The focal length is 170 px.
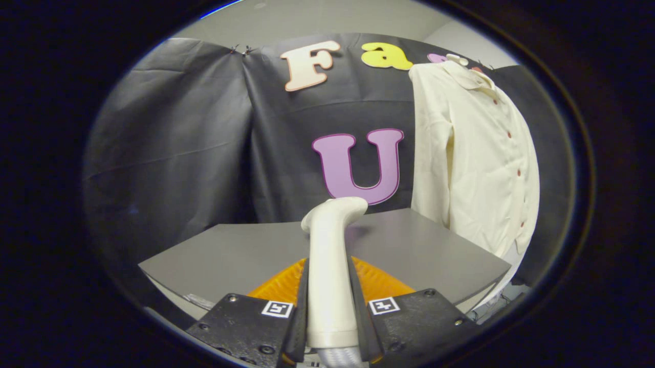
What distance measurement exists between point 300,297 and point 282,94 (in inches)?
26.91

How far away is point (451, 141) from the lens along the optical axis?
0.672ft

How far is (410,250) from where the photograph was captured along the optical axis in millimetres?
182

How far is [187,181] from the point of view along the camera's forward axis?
12.83 inches

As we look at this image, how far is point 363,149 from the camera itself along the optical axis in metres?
0.54

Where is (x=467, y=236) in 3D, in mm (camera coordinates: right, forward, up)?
(223, 198, -86)

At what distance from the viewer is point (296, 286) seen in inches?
3.62

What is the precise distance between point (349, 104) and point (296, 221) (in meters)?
0.52

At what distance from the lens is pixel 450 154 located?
213 mm

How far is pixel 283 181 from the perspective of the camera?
0.58 metres

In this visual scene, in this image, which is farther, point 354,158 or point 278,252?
point 354,158

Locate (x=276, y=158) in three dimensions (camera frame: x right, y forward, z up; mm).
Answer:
(-193, 560, 132)

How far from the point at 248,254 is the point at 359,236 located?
0.17 metres

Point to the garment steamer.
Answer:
(331,266)

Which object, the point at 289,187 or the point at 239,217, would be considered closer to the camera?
the point at 239,217

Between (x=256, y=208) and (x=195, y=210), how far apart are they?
218mm

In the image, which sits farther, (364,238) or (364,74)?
(364,74)

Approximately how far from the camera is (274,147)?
1.813 ft
